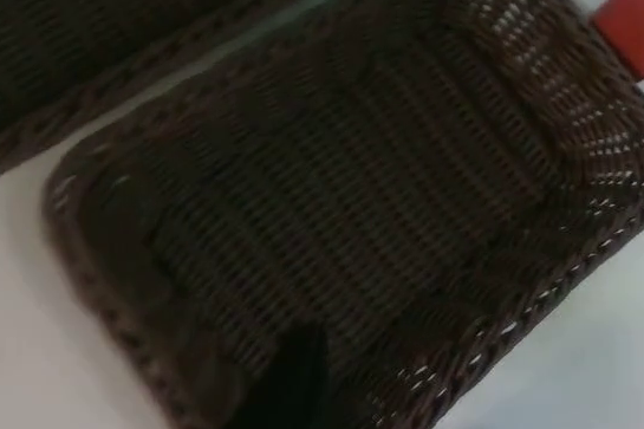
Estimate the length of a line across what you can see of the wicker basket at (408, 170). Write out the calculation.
True size ≈ 29.2 cm
Opposite edges: (140, 371), (597, 36)
Size in the image = √((597 - 140)² + (371 - 36)²) = 567 px
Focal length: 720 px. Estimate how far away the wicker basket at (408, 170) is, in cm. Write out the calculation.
Depth = focal length · true size / size in the image = 720 · 29.2 / 567 = 37.1 cm
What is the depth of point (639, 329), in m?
0.430
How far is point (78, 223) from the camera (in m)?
0.313
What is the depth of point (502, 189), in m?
0.420
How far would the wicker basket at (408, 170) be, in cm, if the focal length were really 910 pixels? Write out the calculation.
Depth = focal length · true size / size in the image = 910 · 29.2 / 567 = 46.9 cm
